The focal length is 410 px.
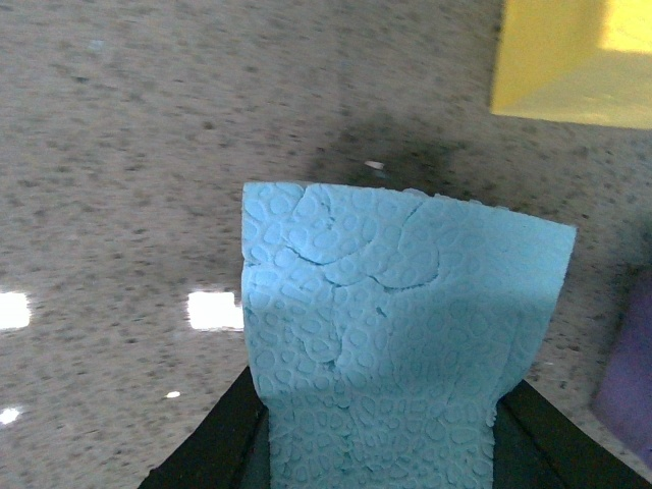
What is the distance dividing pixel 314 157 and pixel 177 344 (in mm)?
83

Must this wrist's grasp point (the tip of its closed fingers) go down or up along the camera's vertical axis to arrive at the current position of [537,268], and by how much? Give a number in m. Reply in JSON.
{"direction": "up", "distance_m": 0.019}

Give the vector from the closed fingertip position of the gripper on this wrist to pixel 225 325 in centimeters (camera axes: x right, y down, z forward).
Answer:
(-4.4, 0.5, 4.5)

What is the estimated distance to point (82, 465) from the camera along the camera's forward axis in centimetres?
15.7

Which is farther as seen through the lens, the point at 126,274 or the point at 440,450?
the point at 126,274

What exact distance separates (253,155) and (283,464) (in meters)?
0.095

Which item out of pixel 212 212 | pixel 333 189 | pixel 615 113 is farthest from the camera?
pixel 212 212

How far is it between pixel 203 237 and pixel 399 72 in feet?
0.281

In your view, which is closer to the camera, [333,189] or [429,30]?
[333,189]

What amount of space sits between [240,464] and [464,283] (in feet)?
0.152

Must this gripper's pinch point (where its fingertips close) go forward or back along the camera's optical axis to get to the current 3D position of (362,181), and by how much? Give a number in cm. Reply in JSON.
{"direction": "forward", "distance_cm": 3.5}

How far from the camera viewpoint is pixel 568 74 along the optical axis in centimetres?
8.8

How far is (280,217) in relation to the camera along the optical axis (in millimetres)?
69

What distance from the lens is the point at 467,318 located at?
0.072 meters

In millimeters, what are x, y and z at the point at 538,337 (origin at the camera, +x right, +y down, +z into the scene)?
(39, 16, 75)

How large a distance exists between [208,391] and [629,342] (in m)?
0.147

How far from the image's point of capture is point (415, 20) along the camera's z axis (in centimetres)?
12.8

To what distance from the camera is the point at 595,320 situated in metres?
0.138

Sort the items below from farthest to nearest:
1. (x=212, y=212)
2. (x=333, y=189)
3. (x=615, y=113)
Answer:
(x=212, y=212) > (x=615, y=113) > (x=333, y=189)

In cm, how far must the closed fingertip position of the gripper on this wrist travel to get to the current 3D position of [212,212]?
7.1

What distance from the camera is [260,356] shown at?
0.073m

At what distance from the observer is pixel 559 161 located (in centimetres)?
13.2

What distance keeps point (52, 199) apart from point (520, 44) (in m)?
0.158

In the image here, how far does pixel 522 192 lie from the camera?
13.4cm

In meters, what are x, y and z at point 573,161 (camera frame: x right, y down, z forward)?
(0.080, -0.029, 0.131)

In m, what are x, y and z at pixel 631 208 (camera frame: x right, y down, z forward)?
(0.101, -0.014, 0.133)
